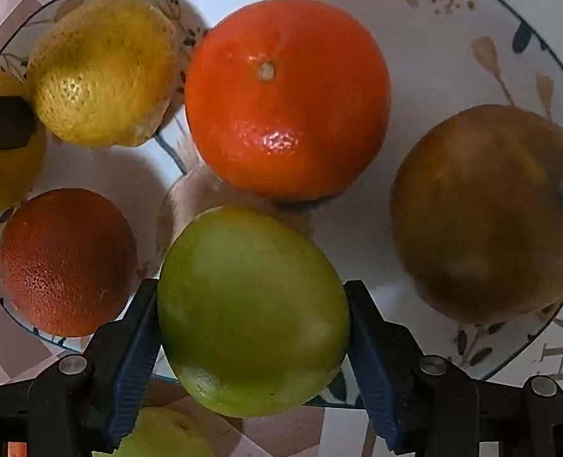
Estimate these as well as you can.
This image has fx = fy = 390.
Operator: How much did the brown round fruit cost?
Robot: The photo doesn't show what the brown fruit cost, so I can't tell.
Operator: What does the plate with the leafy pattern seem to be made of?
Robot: It seems to be made of glazed ceramic.
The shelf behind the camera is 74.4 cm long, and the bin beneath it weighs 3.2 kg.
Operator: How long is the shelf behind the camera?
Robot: 74.4 cm
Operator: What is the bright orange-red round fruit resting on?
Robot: A patterned plate
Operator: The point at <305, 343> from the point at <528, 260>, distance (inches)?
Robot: 2.2 inches.
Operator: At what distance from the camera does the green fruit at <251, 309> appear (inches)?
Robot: 3.5 inches.
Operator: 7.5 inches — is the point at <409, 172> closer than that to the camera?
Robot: Yes.
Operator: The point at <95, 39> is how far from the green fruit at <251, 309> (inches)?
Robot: 3.7 inches.
